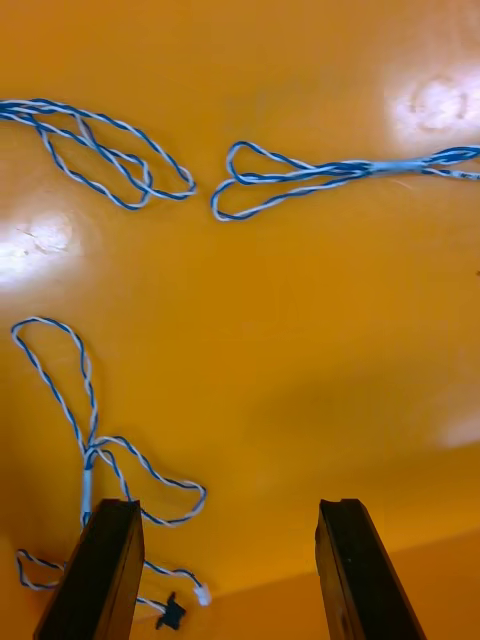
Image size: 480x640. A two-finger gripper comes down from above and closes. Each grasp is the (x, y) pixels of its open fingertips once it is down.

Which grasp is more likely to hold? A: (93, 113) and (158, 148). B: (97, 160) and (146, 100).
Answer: B

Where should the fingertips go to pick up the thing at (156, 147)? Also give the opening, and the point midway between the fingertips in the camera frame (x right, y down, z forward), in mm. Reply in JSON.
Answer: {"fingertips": [[111, 164], [141, 96]], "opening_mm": 26, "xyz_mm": [-38, -68, 141]}

